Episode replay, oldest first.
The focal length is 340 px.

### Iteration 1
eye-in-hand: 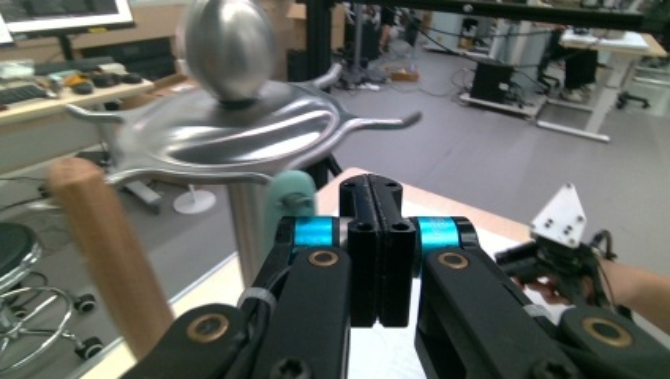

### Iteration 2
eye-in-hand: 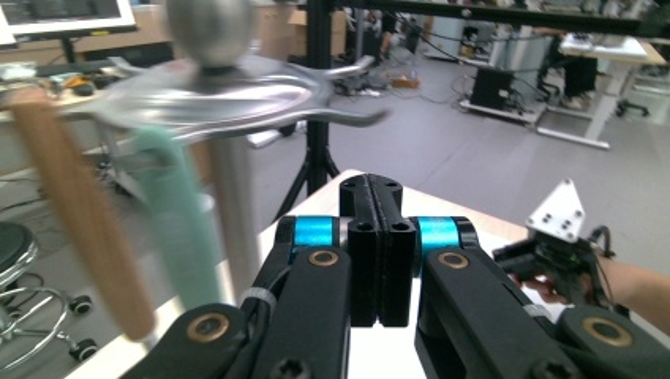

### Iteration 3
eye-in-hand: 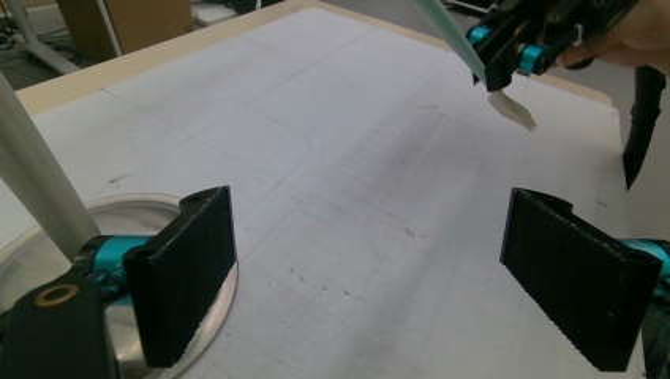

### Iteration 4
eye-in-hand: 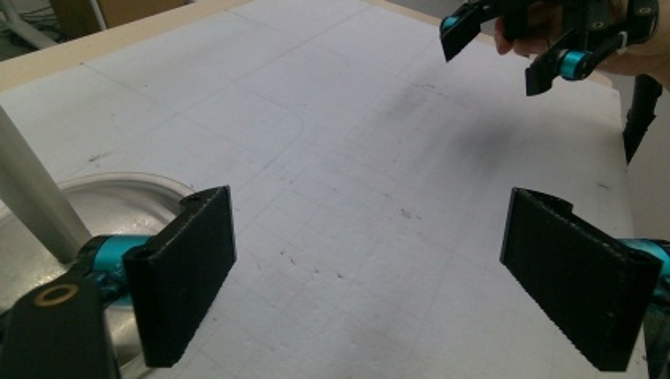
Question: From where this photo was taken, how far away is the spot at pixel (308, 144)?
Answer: 0.29 metres.

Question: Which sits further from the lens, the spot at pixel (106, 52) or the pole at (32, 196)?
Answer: The spot at pixel (106, 52).

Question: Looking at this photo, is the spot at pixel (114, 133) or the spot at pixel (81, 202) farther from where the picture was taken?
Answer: The spot at pixel (114, 133).

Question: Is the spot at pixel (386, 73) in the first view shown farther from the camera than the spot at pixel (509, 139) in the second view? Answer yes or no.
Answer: Yes.

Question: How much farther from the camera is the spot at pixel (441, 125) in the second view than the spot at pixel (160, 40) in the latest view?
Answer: 2.55 metres.

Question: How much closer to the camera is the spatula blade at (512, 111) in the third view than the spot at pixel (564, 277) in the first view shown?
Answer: 0.16 metres.

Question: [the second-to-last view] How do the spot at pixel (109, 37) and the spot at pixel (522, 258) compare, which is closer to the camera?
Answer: The spot at pixel (522, 258).

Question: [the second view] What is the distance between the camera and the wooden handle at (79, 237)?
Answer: 0.11 metres.

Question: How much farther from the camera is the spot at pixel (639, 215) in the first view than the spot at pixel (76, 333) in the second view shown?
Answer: 0.73 metres.

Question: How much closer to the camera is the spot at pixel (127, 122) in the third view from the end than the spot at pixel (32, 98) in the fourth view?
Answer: 0.18 metres.

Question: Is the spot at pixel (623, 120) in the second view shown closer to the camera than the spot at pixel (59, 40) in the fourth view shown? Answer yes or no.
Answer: No.

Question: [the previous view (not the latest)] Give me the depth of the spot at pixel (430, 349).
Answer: 0.20 metres.

